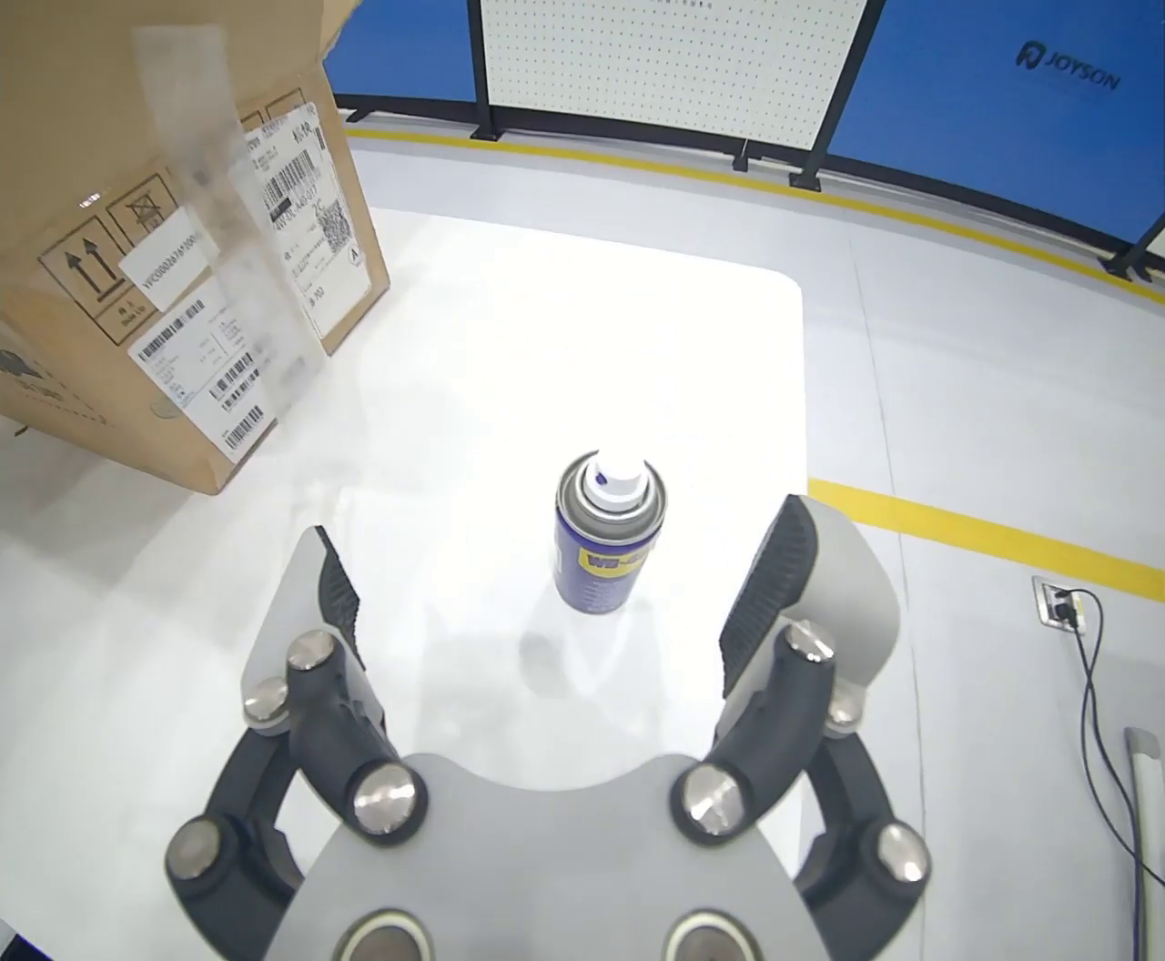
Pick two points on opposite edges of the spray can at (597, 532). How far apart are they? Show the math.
Actual size ≈ 4.0 cm
Opposite edges: (554, 525), (654, 542)
Apparent size = sqrt((654 - 554)^2 + (542 - 525)^2) = 101 px
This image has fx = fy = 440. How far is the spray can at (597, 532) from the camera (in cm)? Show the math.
Depth = focal length * actual size / apparent size = 440 * 4.0 / 101 = 17.4 cm
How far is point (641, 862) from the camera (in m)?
0.053
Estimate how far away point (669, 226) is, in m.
1.643
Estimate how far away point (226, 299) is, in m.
0.240
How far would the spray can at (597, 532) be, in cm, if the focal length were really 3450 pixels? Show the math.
Depth = focal length * actual size / apparent size = 3450 * 4.0 / 101 = 136.6 cm
